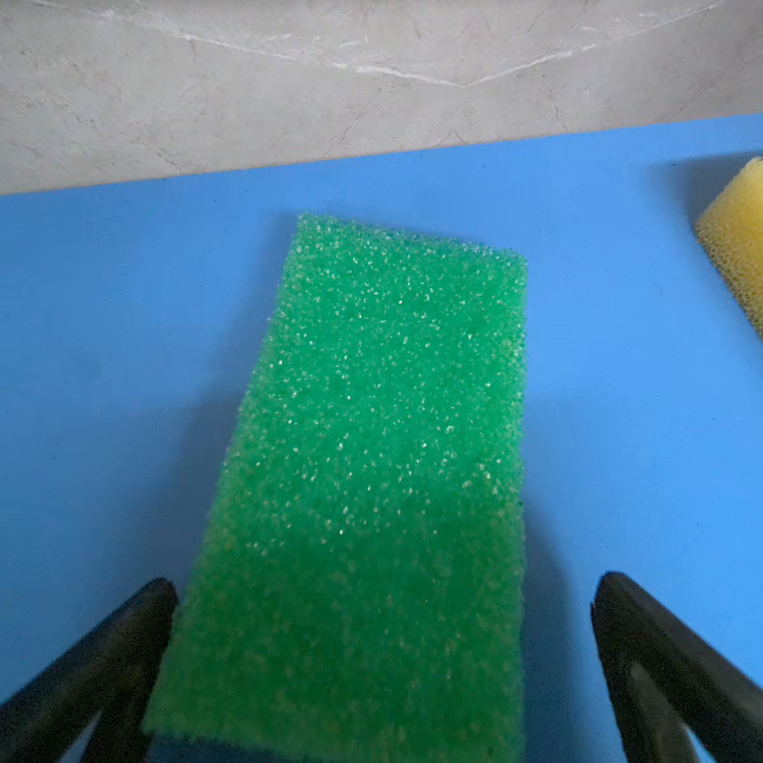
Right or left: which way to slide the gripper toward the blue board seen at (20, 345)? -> left
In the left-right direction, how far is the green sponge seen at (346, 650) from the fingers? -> 0.7 cm left
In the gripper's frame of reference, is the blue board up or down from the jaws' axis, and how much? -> 3.9 cm up
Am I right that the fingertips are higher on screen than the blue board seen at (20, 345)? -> no
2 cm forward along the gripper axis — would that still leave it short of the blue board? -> yes
